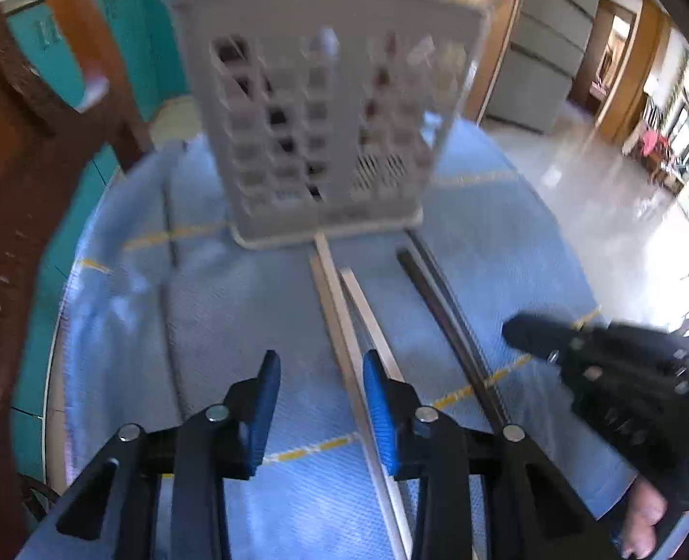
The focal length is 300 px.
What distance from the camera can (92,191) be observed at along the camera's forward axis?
66.0 cm

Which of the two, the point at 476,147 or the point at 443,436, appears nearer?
the point at 443,436

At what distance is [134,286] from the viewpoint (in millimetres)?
145

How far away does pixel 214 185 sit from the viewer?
0.197 meters

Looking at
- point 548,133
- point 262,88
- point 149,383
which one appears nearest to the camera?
point 262,88

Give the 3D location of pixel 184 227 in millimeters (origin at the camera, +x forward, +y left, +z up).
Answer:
(174, 105, 36)

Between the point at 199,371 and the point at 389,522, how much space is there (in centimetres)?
11.8

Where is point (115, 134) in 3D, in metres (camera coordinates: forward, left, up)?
(0.176, 0.195, 0.130)

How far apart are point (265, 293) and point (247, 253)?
0.030m

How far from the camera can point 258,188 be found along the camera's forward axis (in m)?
0.135

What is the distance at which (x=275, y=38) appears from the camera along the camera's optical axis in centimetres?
7.3

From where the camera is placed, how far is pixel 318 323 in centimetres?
15.3

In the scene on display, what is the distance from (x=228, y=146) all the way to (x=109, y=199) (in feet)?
0.487

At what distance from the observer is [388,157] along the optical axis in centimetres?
13.8

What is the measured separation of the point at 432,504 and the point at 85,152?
0.264 metres

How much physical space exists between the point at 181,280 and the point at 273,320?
0.201 ft

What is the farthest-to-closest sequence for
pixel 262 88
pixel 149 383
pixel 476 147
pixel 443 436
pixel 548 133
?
pixel 548 133 > pixel 476 147 > pixel 149 383 > pixel 262 88 > pixel 443 436

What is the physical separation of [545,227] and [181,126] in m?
1.317

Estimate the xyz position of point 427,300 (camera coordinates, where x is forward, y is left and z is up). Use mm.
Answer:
(170, -49, -12)

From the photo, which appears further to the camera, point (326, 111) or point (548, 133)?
point (548, 133)

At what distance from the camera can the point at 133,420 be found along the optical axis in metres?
0.107

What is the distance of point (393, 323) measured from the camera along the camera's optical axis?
0.159m

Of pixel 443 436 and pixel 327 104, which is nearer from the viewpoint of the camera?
pixel 443 436
